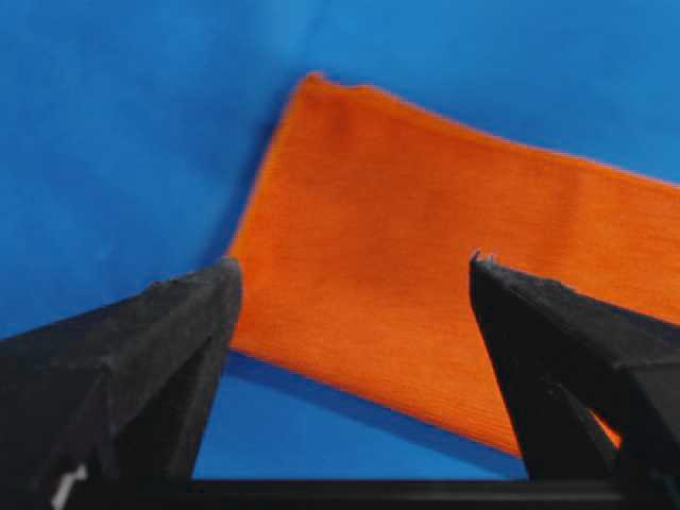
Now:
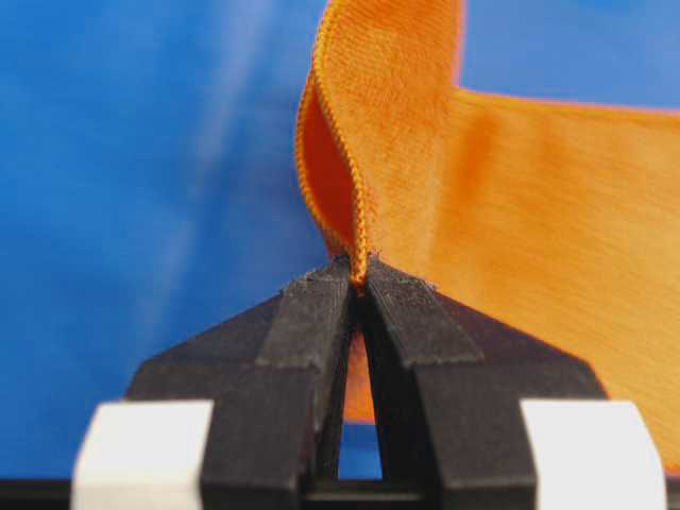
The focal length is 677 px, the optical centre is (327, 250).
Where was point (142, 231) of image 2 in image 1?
[164, 197]
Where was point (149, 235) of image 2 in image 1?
[169, 201]
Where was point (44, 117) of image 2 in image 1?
[88, 90]
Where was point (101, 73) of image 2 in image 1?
[145, 63]
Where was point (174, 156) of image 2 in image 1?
[201, 140]
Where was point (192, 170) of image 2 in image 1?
[216, 154]
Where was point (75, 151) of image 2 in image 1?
[113, 123]
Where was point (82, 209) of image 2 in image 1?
[112, 171]
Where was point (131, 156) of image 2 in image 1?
[162, 134]
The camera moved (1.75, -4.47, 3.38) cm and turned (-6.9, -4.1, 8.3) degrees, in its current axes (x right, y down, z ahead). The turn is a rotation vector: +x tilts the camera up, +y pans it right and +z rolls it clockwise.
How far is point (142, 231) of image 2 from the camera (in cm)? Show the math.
Match in image 1: (164, 197)
Lens distortion: small
Corrected for the turn = (164, 197) rotated by (6.9, 4.1, -8.3) degrees = (201, 136)
Disparity in y = 136 - 231 = -95 px
Pixels from centre = 136 - 250 = -114 px
Depth = (focal length * move down - pixels from centre * move ahead) / disparity = (677 * (-4.47) - (-114) * 3.38) / (-95) = (-3026.19 - (-385.32)) / (-95) = -2640.87 / (-95) = 27.8 cm
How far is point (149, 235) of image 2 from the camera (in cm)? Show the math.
Match in image 1: (169, 201)
Lens distortion: small
Corrected for the turn = (169, 201) rotated by (6.9, 4.1, -8.3) degrees = (206, 140)
Disparity in y = 140 - 235 = -95 px
Pixels from centre = 140 - 250 = -110 px
Depth = (focal length * move down - pixels from centre * move ahead) / disparity = (677 * (-4.47) - (-110) * 3.38) / (-95) = (-3026.19 - (-371.8)) / (-95) = -2654.39 / (-95) = 27.9 cm
